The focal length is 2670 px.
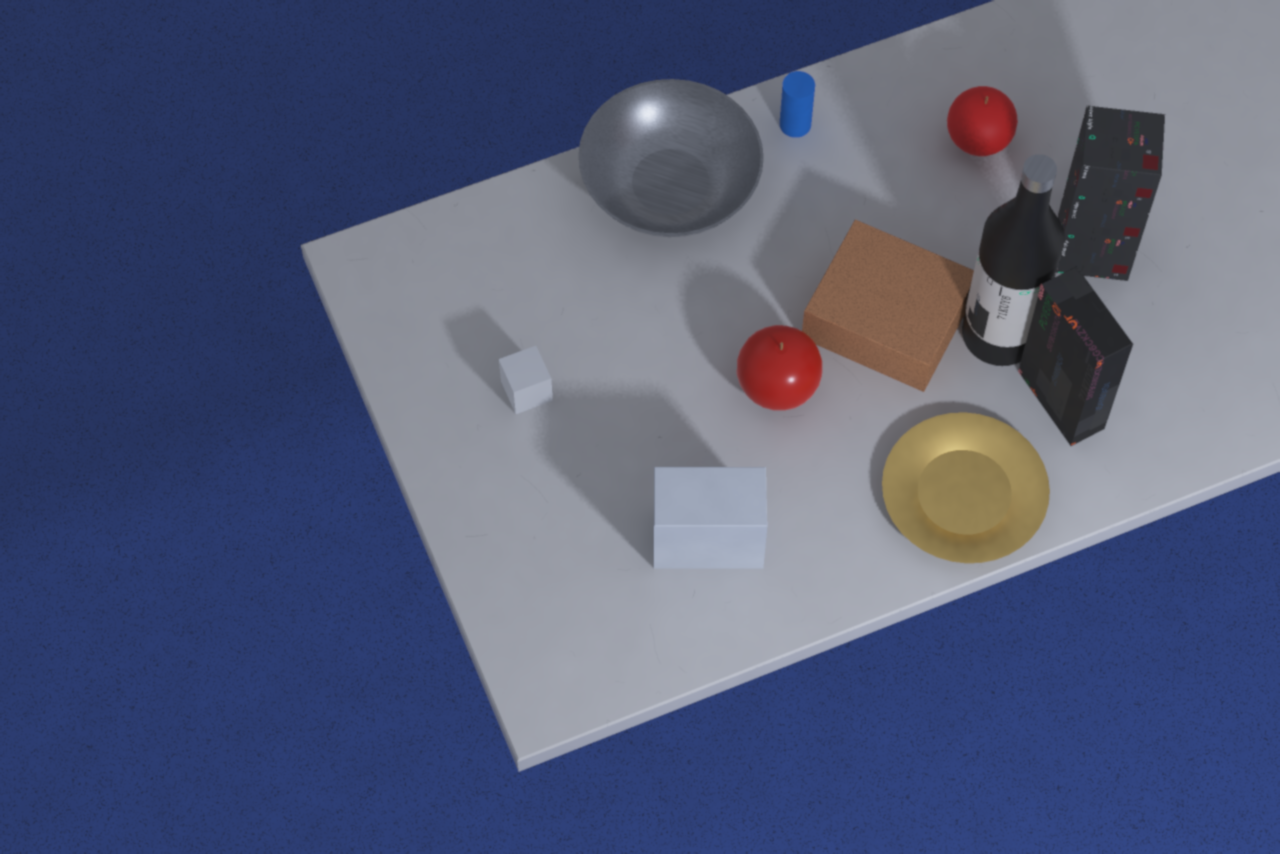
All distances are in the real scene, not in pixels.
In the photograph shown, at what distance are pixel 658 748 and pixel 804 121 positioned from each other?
0.821 meters

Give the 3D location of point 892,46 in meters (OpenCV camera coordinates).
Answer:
(0.265, -0.399, 2.799)

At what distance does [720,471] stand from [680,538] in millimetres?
72

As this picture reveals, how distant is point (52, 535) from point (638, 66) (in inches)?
39.24

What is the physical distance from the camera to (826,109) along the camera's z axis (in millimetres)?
2763

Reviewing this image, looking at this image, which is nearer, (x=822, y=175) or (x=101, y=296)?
(x=822, y=175)

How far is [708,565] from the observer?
2.521m

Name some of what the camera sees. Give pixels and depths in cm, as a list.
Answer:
- box (710, 517): 244.6 cm

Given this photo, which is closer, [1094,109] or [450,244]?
[1094,109]

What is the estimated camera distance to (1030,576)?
3.243 meters

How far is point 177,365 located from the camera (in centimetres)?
337.8

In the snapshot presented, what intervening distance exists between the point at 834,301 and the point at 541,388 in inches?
11.70

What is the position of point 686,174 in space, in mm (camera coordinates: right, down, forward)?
(47, -258, 2723)

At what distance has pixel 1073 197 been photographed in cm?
255.0

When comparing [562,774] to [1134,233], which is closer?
[1134,233]

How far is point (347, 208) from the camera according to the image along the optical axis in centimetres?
348.3

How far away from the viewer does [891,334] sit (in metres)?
2.578

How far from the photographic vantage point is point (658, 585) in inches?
99.23
